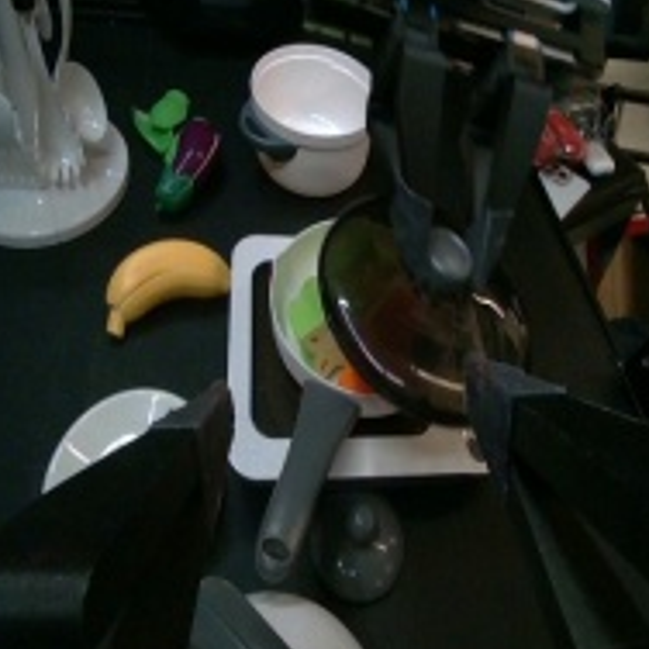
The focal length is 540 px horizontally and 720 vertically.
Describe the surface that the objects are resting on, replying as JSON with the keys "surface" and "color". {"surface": "tabletop", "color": "black"}
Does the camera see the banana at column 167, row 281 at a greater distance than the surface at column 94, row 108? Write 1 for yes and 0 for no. 0
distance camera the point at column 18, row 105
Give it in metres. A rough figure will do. 0.37 metres
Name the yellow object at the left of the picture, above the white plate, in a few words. A banana
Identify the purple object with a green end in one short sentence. It is a toy eggplant.
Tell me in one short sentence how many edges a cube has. A cube has 12 edges.
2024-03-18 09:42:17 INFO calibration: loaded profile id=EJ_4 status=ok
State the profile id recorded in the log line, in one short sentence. The profile id is EJ_4.
